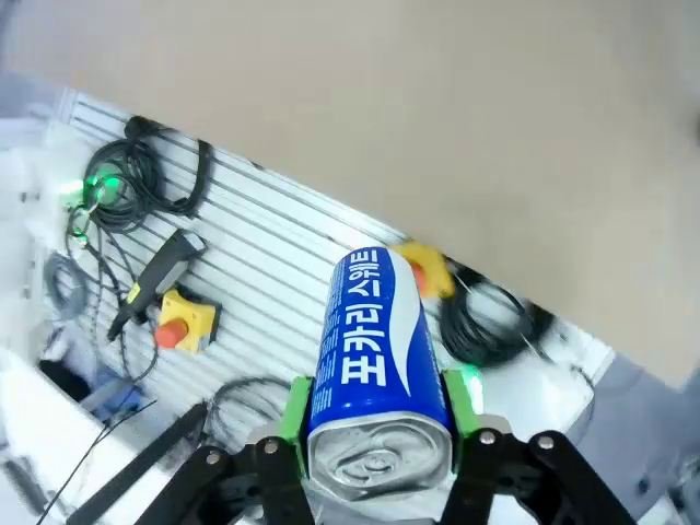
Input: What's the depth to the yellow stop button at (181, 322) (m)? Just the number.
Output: 0.541
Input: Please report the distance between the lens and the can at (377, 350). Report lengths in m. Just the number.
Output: 0.124
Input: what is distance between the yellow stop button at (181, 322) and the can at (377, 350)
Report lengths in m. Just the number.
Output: 0.494
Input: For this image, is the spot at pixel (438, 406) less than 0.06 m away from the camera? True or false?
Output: False
